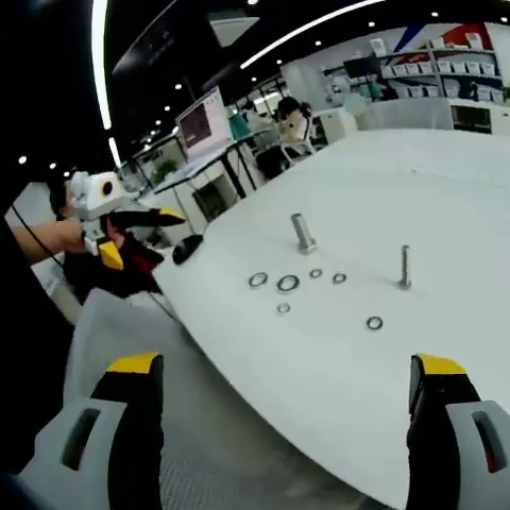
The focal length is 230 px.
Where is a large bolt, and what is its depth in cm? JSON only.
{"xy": [307, 243], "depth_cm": 36.3}
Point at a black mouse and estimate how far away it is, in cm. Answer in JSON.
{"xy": [185, 249], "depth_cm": 53.4}
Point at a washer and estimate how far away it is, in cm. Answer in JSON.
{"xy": [289, 282], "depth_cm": 32.6}
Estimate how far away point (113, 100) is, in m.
2.527
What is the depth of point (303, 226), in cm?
35.1
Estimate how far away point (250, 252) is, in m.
0.431
